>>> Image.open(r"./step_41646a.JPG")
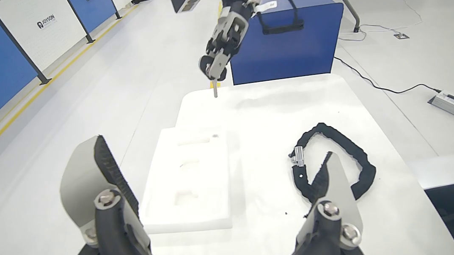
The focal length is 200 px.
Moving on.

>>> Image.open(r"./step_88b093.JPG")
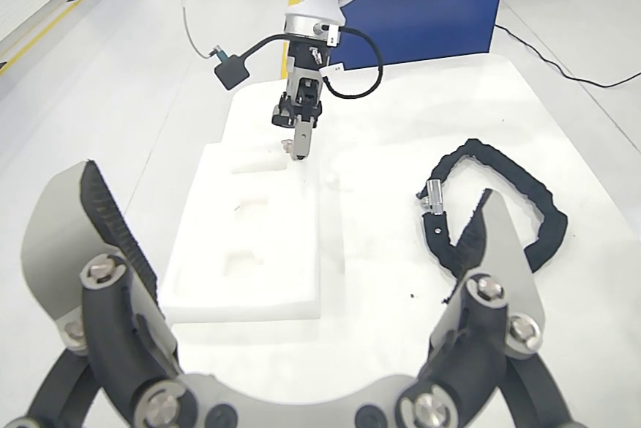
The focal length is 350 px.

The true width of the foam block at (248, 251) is 19.8 cm.
